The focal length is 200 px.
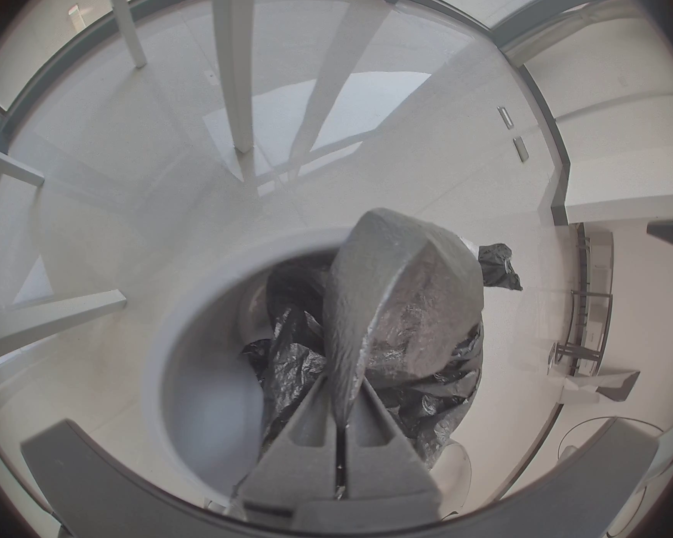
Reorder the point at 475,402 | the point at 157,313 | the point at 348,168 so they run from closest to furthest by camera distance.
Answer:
the point at 157,313 < the point at 348,168 < the point at 475,402

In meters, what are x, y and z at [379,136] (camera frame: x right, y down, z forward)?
(0.092, -0.282, 0.371)

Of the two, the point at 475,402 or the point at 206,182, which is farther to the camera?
the point at 475,402

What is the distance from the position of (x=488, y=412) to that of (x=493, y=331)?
0.400m

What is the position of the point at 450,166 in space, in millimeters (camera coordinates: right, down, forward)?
(304, -269, 447)

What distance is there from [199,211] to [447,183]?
54.2 cm

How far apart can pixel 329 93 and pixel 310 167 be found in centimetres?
18.8

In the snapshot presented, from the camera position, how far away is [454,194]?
1.478 feet

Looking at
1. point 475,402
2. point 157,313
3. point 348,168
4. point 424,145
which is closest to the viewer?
point 157,313

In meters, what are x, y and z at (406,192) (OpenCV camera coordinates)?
(0.149, -0.163, 0.395)

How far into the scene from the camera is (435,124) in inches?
16.93

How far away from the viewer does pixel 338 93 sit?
0.335 metres

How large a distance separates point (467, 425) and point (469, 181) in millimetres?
826

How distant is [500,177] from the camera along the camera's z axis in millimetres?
548

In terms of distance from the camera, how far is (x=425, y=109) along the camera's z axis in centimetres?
41.8

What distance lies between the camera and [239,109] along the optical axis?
18.5cm

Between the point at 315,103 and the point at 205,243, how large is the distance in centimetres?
33.5

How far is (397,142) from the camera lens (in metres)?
0.386

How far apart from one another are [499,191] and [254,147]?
2.457ft

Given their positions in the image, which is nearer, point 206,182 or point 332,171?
point 206,182

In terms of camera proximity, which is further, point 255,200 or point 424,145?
point 424,145

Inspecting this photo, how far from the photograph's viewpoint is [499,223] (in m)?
0.538

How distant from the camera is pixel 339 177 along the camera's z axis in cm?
34.4
